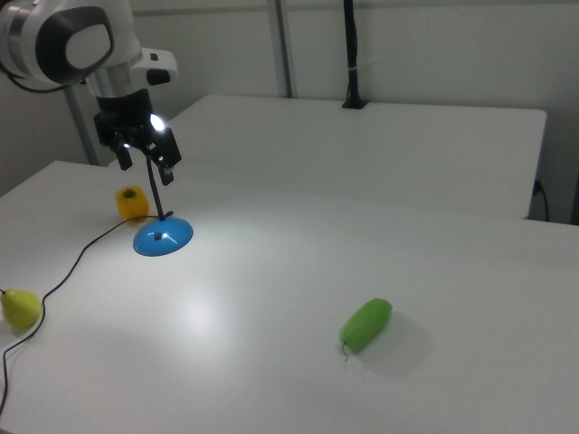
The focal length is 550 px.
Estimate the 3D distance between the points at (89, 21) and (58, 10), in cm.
3.5
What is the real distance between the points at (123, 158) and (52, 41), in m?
0.306
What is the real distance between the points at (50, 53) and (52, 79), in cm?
3.3
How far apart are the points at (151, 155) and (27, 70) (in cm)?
23.1
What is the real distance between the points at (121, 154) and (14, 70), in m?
0.259
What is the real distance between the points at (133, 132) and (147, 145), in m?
0.029
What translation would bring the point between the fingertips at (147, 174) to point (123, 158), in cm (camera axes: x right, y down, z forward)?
-4.1, -2.7, 0.1
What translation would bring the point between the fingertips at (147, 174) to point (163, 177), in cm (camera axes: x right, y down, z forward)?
3.5, 0.7, -3.9
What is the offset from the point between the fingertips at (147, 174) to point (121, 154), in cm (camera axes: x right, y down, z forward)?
-4.2, -3.4, -0.5
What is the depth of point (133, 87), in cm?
77.7
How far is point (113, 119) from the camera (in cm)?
80.8
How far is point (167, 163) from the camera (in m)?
0.848
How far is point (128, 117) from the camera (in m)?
0.805
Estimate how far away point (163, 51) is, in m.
0.813
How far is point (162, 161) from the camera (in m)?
0.862
